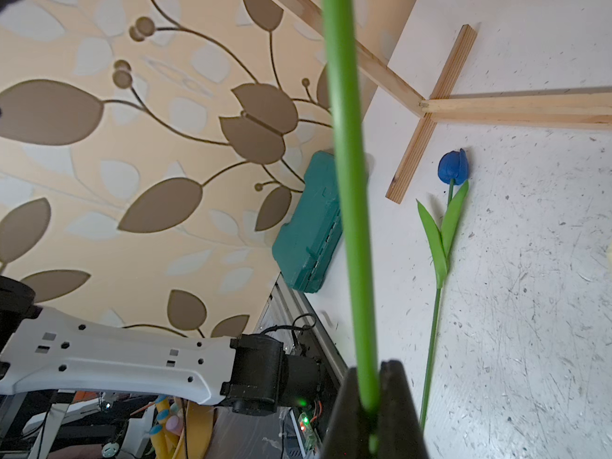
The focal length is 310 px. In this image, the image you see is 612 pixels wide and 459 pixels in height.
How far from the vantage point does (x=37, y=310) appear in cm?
38.2

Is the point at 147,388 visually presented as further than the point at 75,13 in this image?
No

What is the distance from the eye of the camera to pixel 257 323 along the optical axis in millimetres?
814

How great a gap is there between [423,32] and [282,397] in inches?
24.61

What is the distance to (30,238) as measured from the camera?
2.089 ft

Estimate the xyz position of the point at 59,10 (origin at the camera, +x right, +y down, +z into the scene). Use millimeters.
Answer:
(-363, -313, 541)

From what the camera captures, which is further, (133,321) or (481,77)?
(133,321)

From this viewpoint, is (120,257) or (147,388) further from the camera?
(120,257)

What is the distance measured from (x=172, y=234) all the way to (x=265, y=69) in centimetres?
35.7

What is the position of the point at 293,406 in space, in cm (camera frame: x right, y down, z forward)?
(-1.1, 23.5, 48.0)

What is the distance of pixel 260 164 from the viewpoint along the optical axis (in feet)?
2.25

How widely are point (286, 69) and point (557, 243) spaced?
0.57m

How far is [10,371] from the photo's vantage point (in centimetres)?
35.4

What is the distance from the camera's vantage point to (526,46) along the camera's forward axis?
1.067 ft

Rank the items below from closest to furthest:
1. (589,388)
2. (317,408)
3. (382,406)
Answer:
(382,406) → (589,388) → (317,408)

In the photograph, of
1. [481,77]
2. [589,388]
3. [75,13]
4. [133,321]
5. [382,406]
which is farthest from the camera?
[133,321]

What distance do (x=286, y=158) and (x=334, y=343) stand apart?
1.231 ft

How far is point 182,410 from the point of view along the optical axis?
785 millimetres

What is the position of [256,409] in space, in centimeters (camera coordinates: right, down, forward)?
(-5.5, 20.8, 42.7)

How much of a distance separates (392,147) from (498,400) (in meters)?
0.38

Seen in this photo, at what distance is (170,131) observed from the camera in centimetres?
62.7

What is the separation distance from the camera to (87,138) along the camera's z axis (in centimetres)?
60.3

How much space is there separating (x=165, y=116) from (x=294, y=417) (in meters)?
0.52
